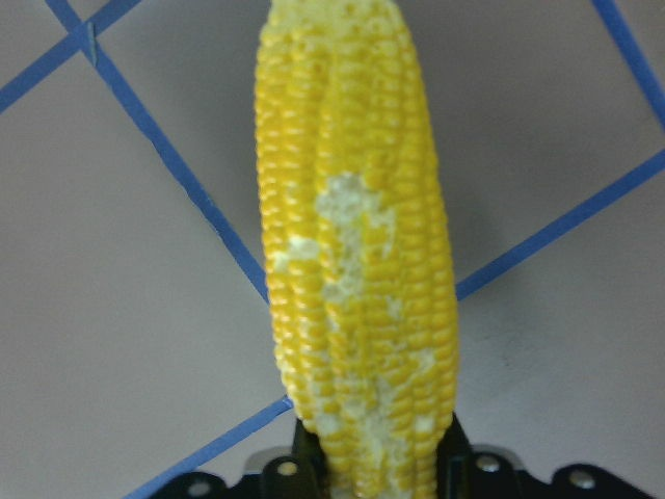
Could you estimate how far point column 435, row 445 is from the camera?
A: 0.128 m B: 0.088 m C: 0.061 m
A
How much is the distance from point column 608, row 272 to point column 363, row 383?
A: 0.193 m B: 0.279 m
A
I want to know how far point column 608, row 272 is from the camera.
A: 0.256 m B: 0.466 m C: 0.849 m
A
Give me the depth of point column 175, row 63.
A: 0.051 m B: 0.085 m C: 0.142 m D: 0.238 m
D
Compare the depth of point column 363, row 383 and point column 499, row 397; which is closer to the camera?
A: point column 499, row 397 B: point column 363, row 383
B
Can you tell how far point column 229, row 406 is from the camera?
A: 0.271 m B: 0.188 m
A
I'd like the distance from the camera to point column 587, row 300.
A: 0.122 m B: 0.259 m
B
